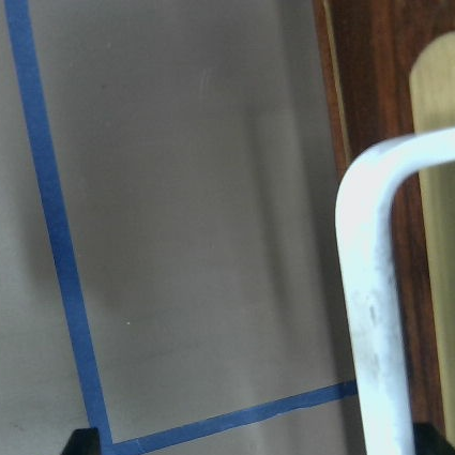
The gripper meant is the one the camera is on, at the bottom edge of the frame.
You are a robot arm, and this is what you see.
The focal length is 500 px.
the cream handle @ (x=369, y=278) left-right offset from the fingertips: 0.031 m right
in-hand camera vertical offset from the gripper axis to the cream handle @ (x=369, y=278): 0.055 m up
